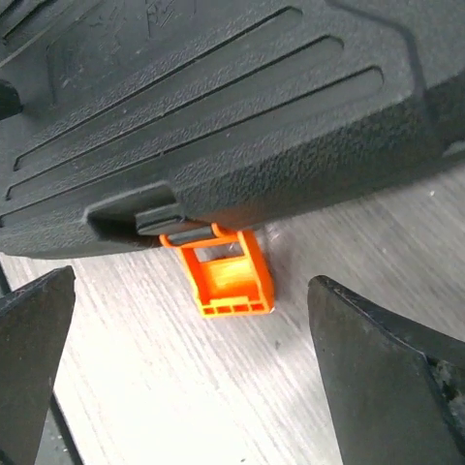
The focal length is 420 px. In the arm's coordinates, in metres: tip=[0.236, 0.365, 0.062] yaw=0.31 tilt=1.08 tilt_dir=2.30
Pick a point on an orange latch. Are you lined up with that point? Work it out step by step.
Orange latch: pixel (230, 280)
Going straight down, the gripper lands at: (248, 277)
Error right in the picture ≈ -0.010 m
Error up in the picture ≈ -0.001 m
Picture right, in the arm's axes = (cos(yaw), sin(yaw)) = (cos(0.31), sin(0.31)) = (0.952, 0.305)
Picture up, in the arm's axes = (-sin(yaw), cos(yaw)) = (-0.305, 0.952)
Move = error right × picture right + error up × picture up = -0.010 × (0.952, 0.305) + (-0.001) × (-0.305, 0.952) = (-0.009, -0.004) m
New position = tip + move = (0.236, 0.365) + (-0.009, -0.004) = (0.227, 0.361) m
Distance to move = √((-0.009)² + (-0.004)²) = 0.010 m
Lined up (within 0.02 m)? 0.010 < 0.02, so yes
